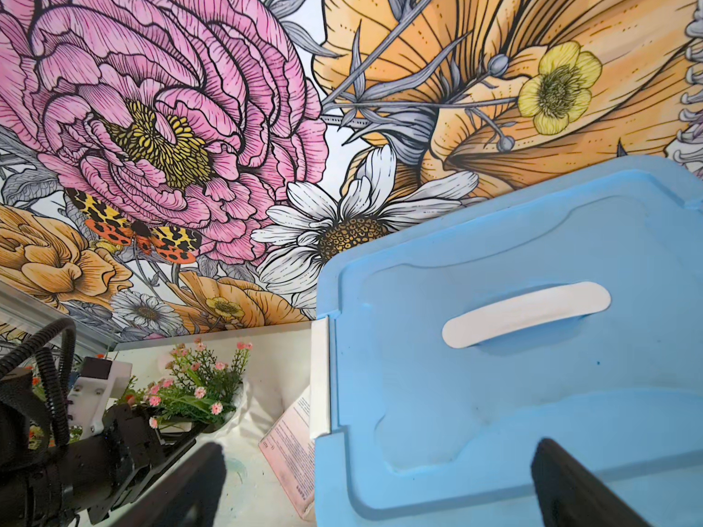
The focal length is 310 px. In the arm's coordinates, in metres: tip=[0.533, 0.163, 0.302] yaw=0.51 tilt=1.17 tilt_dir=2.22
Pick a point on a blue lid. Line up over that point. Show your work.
Blue lid: pixel (562, 373)
Spot straight below the gripper: (435, 498)
Error right in the image ~ 0.085 m
Error up in the image ~ 0.058 m
Image right, in the arm's axes = (cos(yaw), sin(yaw)) = (cos(0.51), sin(0.51)) = (0.873, 0.488)
Image up, in the arm's axes = (-sin(yaw), cos(yaw)) = (-0.488, 0.873)
Move = error right * image right + error up * image up = 0.085 * (0.873, 0.488) + 0.058 * (-0.488, 0.873) = (0.046, 0.092) m
New position = tip + move = (0.533, 0.163) + (0.046, 0.092) = (0.579, 0.255) m
Distance to move = sqrt(0.046**2 + 0.092**2) = 0.103 m
Lined up before the move (within 0.02 m)? 0.103 >= 0.02, so no
